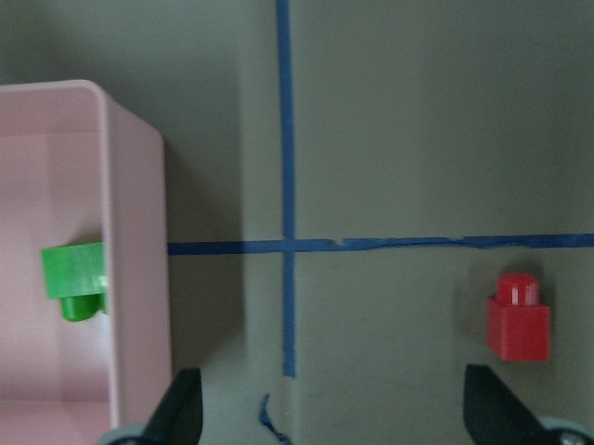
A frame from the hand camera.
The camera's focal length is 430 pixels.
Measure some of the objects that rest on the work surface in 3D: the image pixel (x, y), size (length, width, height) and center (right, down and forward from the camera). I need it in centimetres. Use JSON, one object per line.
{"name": "red toy block", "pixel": [519, 329], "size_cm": [5.8, 3.5, 3.1], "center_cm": [15.7, 6.6, 31.1]}

